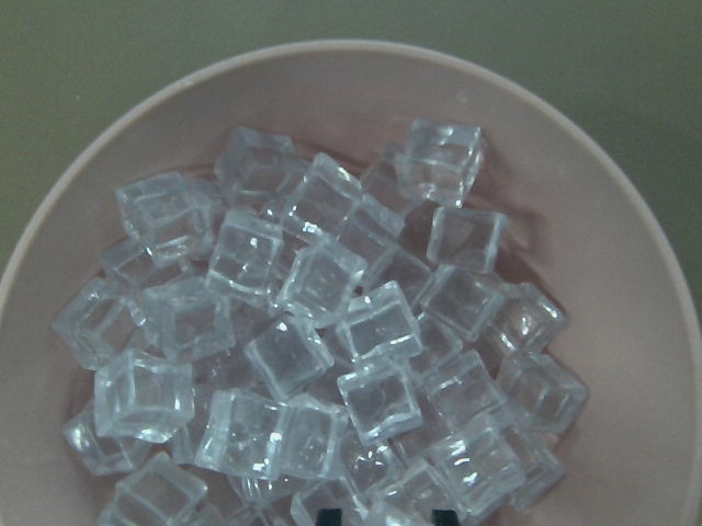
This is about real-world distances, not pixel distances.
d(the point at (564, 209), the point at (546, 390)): 7 cm
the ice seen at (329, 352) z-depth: 18 cm
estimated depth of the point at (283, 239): 18 cm
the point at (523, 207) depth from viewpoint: 18 cm
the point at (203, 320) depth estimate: 17 cm
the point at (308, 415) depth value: 17 cm
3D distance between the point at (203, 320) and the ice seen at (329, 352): 4 cm
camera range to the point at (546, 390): 19 cm
